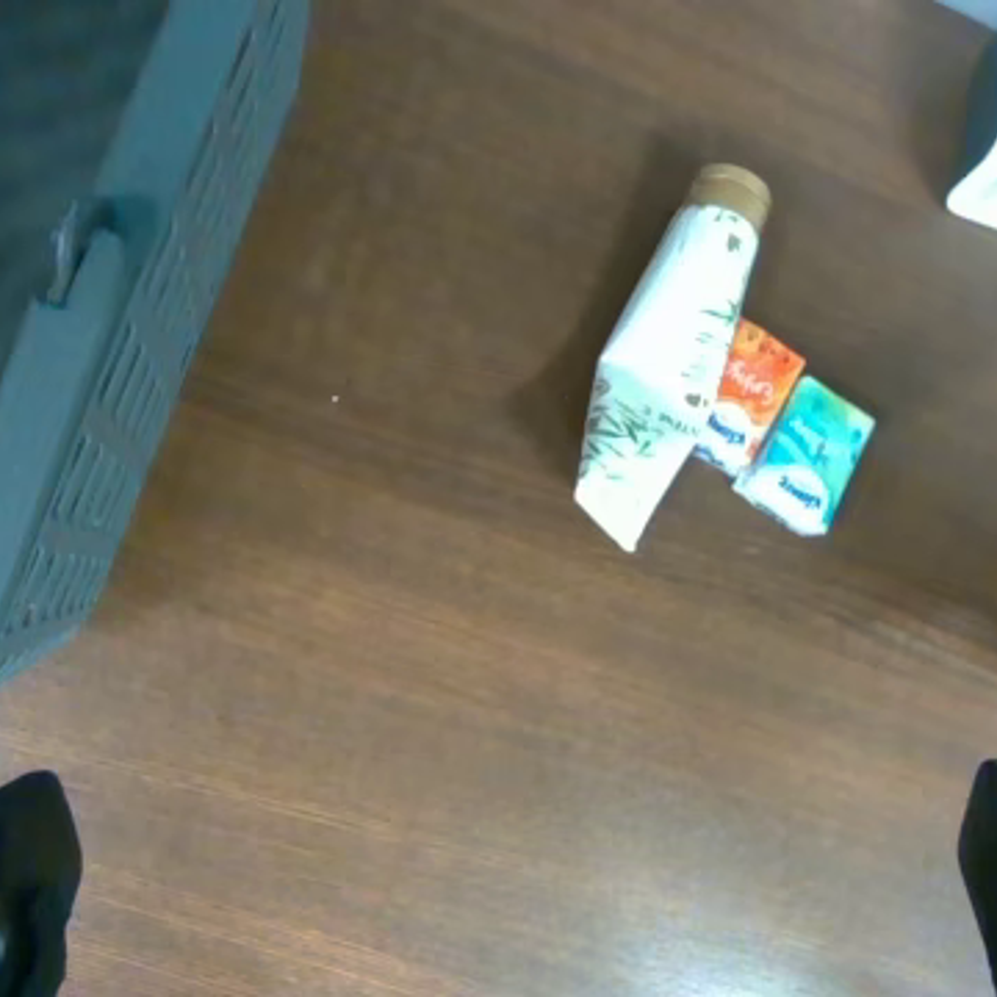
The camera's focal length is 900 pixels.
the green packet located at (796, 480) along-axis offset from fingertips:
0.373 metres
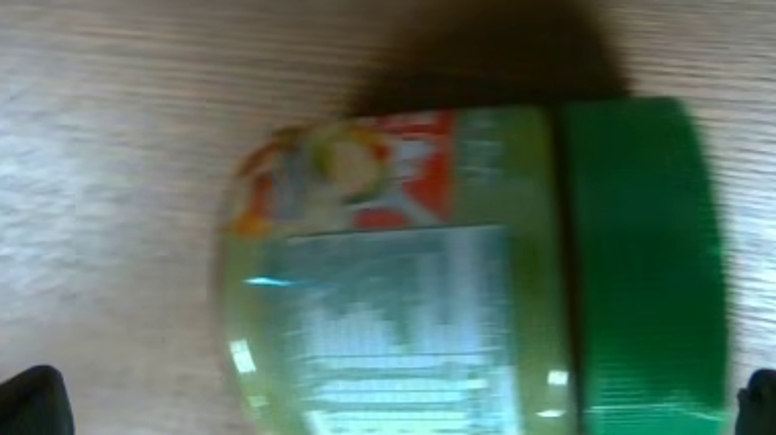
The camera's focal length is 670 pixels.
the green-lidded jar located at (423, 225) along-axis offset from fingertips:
0.024 metres
